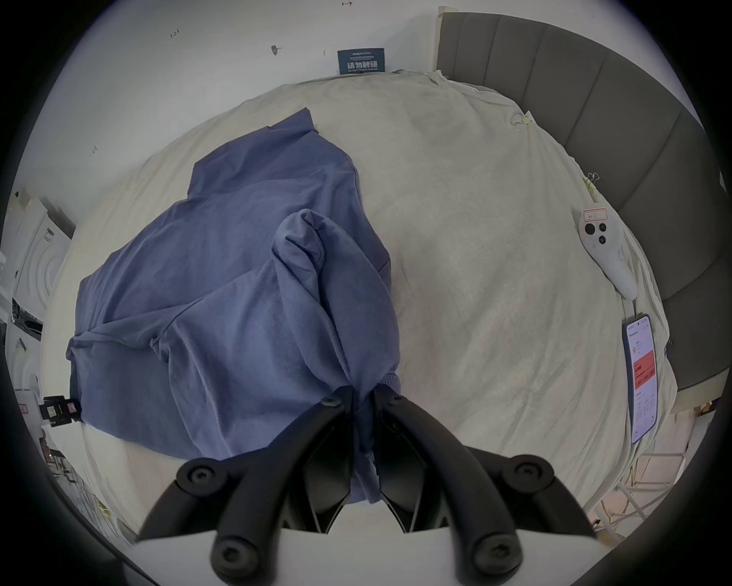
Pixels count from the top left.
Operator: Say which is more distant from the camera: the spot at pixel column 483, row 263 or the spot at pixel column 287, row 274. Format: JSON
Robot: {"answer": "spot at pixel column 483, row 263"}
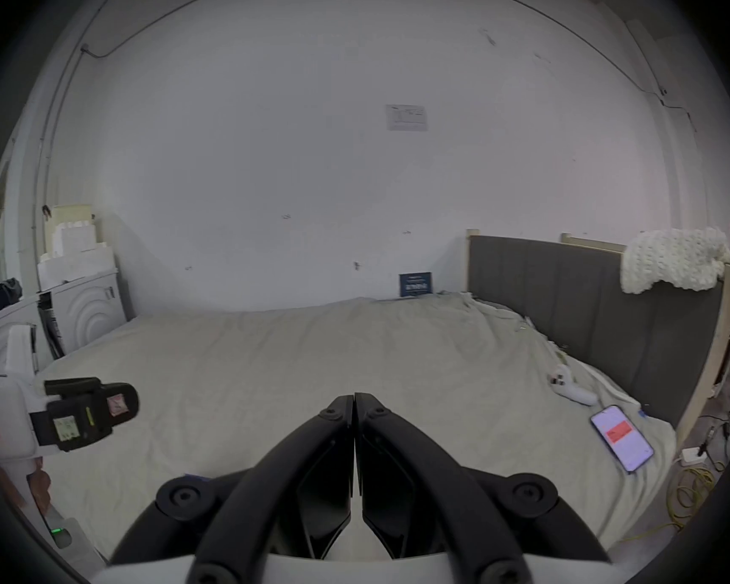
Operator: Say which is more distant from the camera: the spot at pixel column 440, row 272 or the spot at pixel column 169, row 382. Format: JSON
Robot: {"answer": "spot at pixel column 440, row 272"}
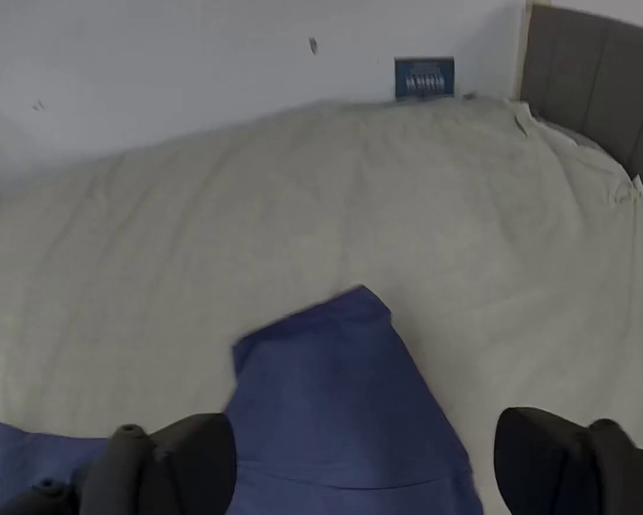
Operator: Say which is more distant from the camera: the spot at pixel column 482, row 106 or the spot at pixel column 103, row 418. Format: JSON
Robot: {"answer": "spot at pixel column 482, row 106"}
